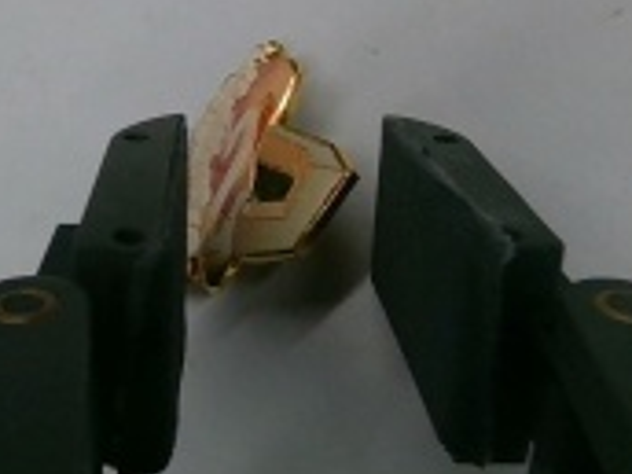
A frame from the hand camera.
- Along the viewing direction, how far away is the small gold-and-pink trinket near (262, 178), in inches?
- roughly 4.3 inches
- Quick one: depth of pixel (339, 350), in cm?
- roughly 11.2 centimeters
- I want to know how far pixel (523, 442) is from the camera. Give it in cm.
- roughly 8.4 centimeters
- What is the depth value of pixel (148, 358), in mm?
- roughly 76 millimeters
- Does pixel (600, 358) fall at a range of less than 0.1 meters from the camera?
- yes
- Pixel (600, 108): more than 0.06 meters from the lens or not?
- yes
